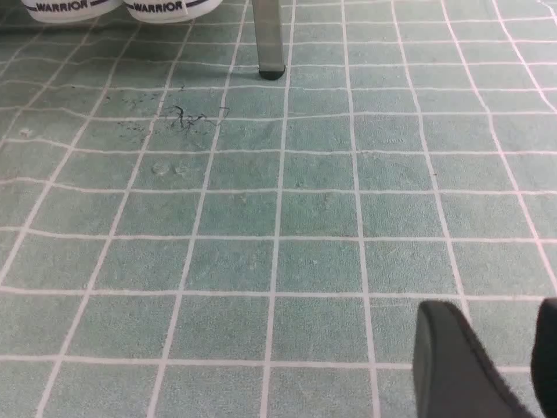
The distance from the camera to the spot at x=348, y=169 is 0.340 m.
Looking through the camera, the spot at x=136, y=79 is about 0.436 m away.
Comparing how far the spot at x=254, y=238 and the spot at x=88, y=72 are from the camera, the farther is the spot at x=88, y=72.
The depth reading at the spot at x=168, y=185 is 0.334 m.
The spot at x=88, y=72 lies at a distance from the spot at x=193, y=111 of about 0.119 m.
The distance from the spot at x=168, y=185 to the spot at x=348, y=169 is 0.116 m.
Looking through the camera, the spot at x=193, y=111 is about 0.396 m away.
